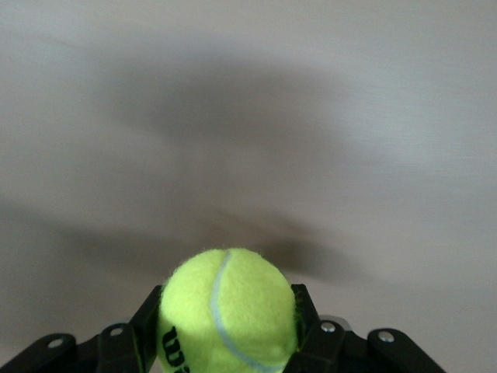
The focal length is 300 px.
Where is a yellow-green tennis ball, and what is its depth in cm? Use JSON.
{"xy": [227, 320], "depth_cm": 11.7}
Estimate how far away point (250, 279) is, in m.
0.13
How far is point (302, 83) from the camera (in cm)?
16.0
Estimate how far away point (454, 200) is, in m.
0.17
